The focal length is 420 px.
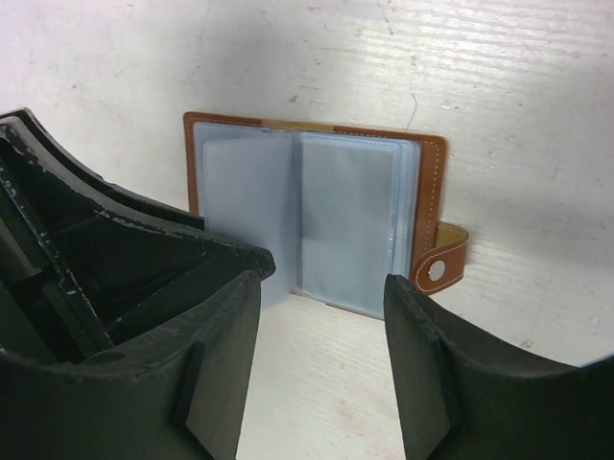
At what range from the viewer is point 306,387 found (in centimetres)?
28.2

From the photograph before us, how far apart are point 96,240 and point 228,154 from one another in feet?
0.253

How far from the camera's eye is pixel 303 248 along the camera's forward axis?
23.7 centimetres

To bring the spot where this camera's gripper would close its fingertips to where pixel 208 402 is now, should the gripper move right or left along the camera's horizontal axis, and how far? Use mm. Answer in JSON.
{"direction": "left", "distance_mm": 25}

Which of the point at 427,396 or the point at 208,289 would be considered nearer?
the point at 427,396

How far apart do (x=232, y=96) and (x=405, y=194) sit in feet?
0.382

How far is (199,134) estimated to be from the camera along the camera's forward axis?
0.858 ft

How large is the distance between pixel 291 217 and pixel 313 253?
24mm

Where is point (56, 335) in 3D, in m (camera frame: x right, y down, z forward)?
(-0.088, 0.037, 0.150)

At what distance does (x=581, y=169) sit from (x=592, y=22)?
0.057m

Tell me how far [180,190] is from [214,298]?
184 millimetres

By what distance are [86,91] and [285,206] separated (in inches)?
7.18

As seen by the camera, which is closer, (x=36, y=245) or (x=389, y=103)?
(x=36, y=245)

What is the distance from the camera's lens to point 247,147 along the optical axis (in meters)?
0.213

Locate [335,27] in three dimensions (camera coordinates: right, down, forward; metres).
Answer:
(0.014, -0.099, 0.203)

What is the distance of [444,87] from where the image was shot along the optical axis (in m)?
0.186

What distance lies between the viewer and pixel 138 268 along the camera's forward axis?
0.558 ft

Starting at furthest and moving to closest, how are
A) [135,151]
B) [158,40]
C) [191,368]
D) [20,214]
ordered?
1. [135,151]
2. [158,40]
3. [20,214]
4. [191,368]

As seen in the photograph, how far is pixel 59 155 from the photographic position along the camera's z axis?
0.169 m

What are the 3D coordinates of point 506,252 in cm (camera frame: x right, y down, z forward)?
(9.5, 1.1, 19.4)

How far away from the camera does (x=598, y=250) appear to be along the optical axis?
175 millimetres

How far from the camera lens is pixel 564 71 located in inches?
6.41

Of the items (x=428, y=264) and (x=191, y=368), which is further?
(x=428, y=264)

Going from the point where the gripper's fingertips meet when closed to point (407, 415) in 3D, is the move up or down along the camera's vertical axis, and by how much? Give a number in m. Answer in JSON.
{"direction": "down", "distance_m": 0.029}

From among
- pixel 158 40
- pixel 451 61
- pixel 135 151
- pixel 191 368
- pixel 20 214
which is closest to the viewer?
pixel 191 368

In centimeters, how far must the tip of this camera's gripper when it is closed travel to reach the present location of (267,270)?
6.3

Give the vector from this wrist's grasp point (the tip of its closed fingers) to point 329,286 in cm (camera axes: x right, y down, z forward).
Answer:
(0.8, 1.4, 8.6)
